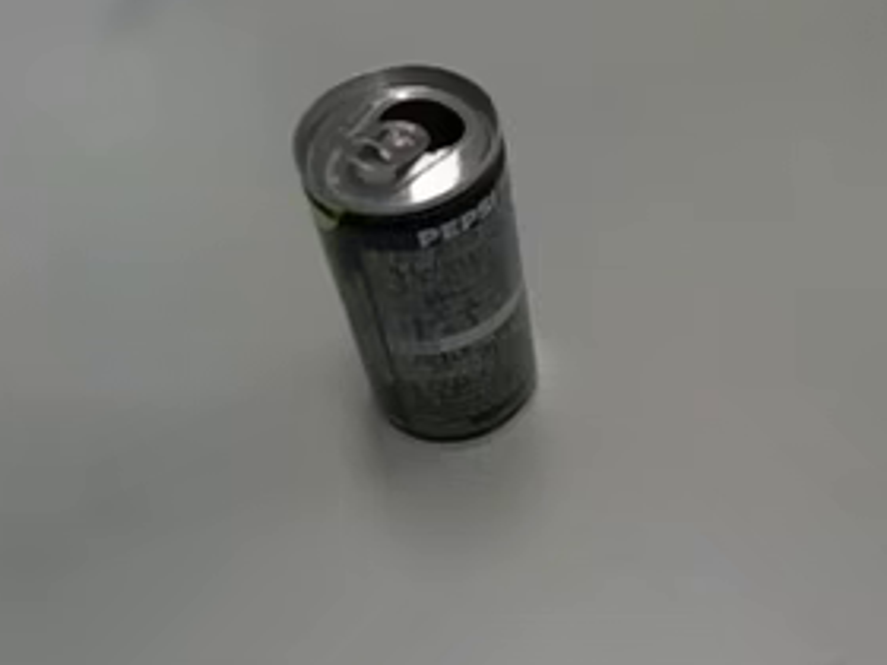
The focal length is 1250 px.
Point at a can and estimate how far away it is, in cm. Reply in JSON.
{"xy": [407, 194], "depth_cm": 29.9}
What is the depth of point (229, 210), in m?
0.43
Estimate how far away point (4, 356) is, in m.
0.39
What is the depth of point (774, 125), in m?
0.46
